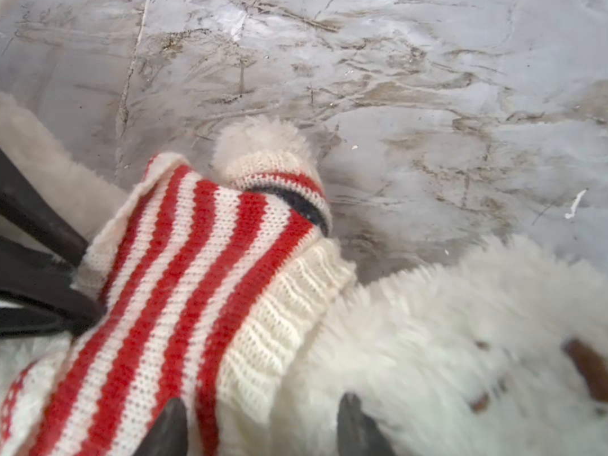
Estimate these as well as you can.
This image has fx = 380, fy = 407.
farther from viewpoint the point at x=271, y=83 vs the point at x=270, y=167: The point at x=271, y=83
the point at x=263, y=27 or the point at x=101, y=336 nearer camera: The point at x=101, y=336
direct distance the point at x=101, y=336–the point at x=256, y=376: 0.054 m
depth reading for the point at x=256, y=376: 0.107 m
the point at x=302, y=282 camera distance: 0.119 m
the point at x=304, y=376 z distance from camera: 0.109 m
